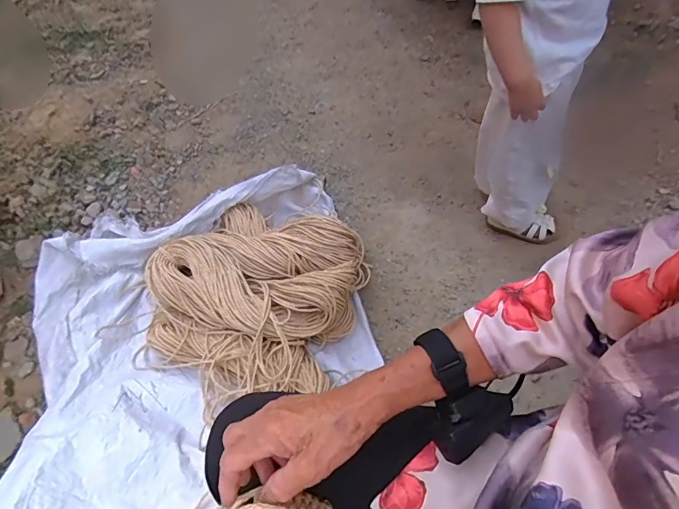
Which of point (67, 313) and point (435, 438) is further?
point (67, 313)

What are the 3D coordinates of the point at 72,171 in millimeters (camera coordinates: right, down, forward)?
(-851, -265, 1417)

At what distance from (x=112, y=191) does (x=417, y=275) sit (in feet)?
3.213

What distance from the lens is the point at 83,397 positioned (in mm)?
878

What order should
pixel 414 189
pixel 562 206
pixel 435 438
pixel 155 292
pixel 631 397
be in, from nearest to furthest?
pixel 631 397, pixel 435 438, pixel 155 292, pixel 562 206, pixel 414 189

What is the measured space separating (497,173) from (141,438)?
2.954 ft

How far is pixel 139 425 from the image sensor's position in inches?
33.15

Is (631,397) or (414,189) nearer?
(631,397)

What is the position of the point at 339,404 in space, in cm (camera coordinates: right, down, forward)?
(0.0, 12.0, 35.2)

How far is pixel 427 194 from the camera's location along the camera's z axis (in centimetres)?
124.0

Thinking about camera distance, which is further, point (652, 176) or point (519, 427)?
point (652, 176)

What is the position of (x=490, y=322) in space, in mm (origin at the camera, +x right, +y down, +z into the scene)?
(124, 56, 361)

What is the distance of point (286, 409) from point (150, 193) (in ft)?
3.945

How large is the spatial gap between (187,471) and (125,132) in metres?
1.214

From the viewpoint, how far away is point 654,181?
3.521 feet

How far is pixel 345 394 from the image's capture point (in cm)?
36.0

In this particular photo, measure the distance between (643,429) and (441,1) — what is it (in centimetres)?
210.7

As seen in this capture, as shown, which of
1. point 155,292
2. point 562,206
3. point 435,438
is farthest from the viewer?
point 562,206

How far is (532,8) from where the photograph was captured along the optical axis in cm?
62.9

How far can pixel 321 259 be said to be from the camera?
3.220 feet

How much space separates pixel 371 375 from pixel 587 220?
936 mm

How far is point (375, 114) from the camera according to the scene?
149.7 cm

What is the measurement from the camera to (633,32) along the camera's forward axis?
1.368 m
